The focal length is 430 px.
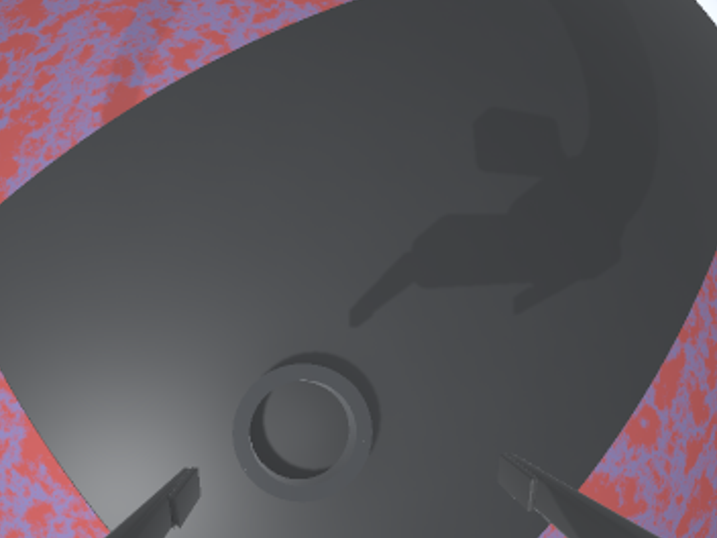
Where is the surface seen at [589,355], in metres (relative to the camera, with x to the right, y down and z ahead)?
(0.234, 0.081, 0.388)

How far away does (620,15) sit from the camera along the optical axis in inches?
24.18

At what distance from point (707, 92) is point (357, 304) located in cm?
88.6

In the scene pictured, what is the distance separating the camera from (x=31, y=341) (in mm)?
270

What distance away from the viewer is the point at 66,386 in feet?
0.882

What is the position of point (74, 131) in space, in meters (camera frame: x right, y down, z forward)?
(-0.888, -0.467, 1.130)

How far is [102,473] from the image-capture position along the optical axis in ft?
0.848

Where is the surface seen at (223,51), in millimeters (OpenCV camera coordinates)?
(-446, -766, 1329)

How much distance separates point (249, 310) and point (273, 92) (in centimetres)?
20.7

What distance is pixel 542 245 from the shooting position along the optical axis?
1.330ft

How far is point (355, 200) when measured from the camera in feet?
1.204

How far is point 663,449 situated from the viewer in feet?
4.453

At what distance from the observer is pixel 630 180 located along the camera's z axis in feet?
1.557

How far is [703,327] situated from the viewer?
1585mm
